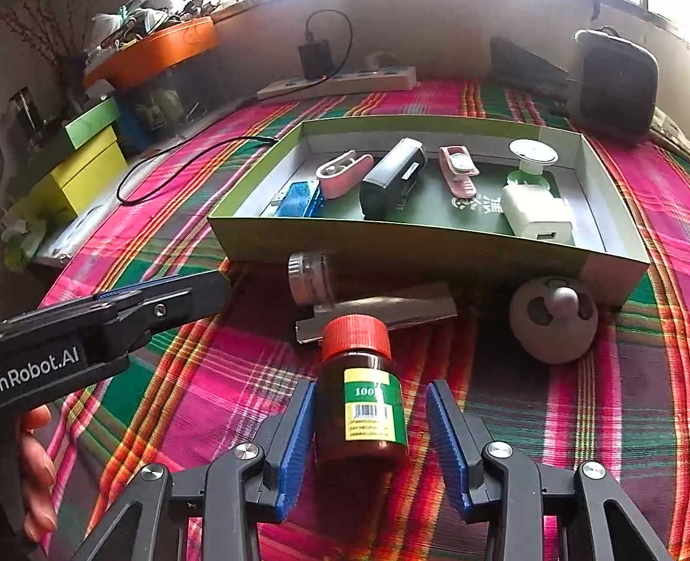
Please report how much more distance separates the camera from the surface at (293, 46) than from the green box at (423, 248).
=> about 349 mm
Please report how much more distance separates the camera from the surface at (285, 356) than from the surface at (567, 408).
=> about 46 mm
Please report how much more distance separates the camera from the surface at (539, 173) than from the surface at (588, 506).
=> about 144 mm
